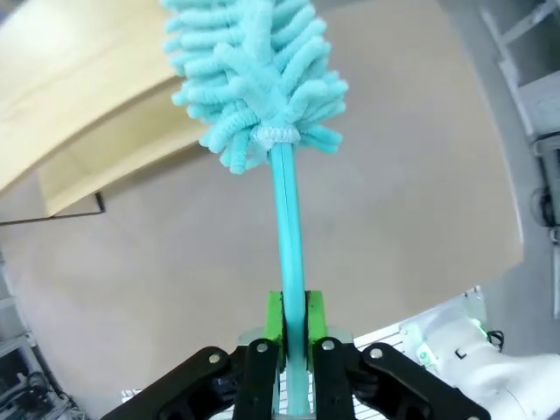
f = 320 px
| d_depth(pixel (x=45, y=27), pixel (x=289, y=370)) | 7.5 cm |
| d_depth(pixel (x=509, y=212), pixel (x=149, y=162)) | 12.2 cm |
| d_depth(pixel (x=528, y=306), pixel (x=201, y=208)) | 76.7 cm |
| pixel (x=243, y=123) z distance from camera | 14.0 cm |
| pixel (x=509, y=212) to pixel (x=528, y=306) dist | 134.8 cm |
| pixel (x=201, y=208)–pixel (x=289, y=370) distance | 46.1 cm |
